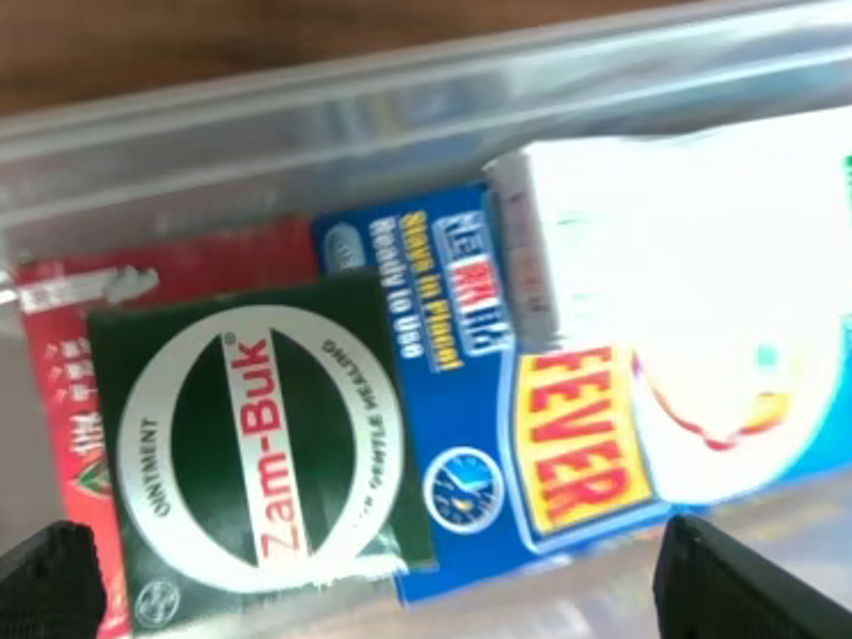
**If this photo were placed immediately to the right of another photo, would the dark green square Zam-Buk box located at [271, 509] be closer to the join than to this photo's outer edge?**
yes

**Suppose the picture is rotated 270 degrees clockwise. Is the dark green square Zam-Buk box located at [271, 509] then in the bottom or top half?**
bottom

